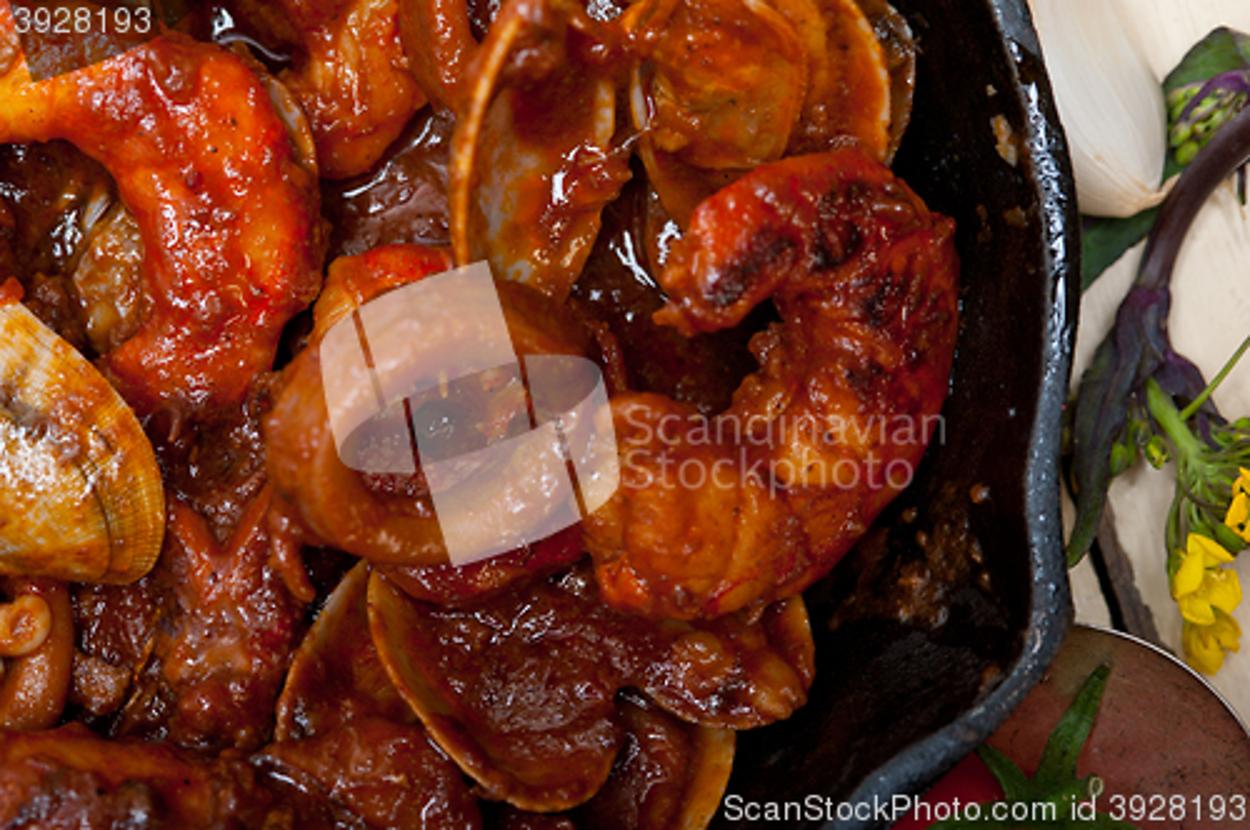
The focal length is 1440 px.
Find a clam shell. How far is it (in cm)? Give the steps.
Position in the image: (338, 668)
Edges: (321, 733), (366, 563)
Size in the image = √((366 - 321)² + (733 - 563)²) = 176 px
Actual size ≈ 2.1 cm
Distance from the camera = focal length · actual size / size in the image = 1440 · 2.1 / 176 = 17.2 cm
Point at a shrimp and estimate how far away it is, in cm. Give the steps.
Position in the image: (801, 393)
Edges: (671, 613), (891, 173)
Size in the image = √((891 - 671)² + (613 - 173)²) = 492 px
Actual size ≈ 5.5 cm
Distance from the camera = focal length · actual size / size in the image = 1440 · 5.5 / 492 = 16.1 cm
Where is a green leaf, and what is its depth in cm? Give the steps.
Position in the image: (1071, 733)
Edges: (1046, 791), (1106, 666)
Size in the image = √((1106 - 1046)² + (791 - 666)²) = 139 px
Actual size ≈ 1.7 cm
Distance from the camera = focal length · actual size / size in the image = 1440 · 1.7 / 139 = 17.6 cm
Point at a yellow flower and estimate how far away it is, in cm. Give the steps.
Position in the image: (1206, 581)
Edges: (1201, 536), (1208, 623)
Size in the image = √((1208 - 1201)² + (623 - 536)²) = 87 px
Actual size ≈ 1.2 cm
Distance from the camera = focal length · actual size / size in the image = 1440 · 1.2 / 87 = 19.9 cm
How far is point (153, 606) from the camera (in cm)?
17.4
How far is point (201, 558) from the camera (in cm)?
16.9
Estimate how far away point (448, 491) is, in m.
0.159
